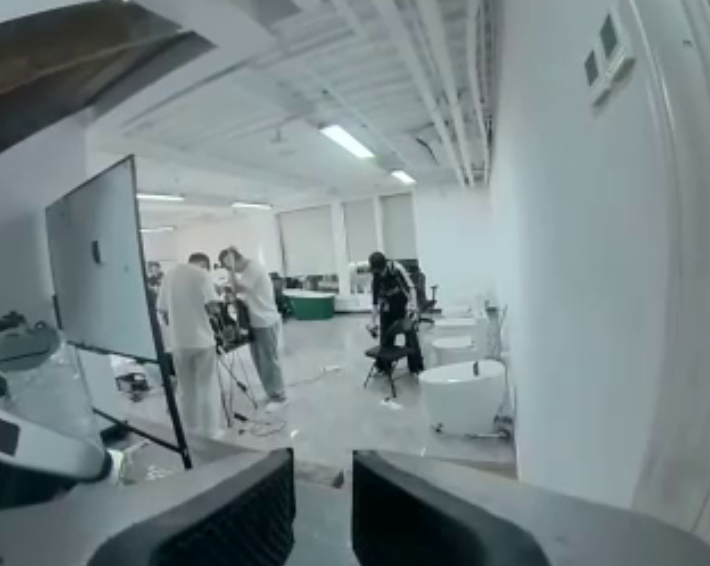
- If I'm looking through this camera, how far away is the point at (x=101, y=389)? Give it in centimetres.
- 203.1cm.
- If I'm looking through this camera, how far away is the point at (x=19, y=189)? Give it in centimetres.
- 153.8cm.
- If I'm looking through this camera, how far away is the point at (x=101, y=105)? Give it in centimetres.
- 189.3cm.
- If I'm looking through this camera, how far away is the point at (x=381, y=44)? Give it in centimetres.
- 204.0cm.
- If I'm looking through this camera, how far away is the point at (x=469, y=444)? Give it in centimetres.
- 244.6cm.
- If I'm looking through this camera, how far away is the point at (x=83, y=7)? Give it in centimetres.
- 80.3cm.
